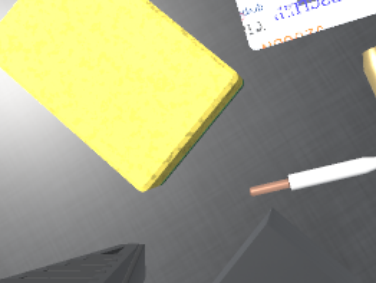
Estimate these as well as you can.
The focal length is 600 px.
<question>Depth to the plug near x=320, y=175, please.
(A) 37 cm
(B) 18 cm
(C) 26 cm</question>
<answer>C</answer>
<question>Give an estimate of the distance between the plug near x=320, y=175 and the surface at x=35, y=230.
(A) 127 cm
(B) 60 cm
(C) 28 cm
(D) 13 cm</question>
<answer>D</answer>
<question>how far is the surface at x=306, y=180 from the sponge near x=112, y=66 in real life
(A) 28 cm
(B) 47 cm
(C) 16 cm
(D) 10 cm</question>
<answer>D</answer>
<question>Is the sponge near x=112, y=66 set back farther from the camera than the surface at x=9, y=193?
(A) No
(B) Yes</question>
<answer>A</answer>
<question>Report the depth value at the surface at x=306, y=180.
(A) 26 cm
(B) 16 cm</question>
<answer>A</answer>
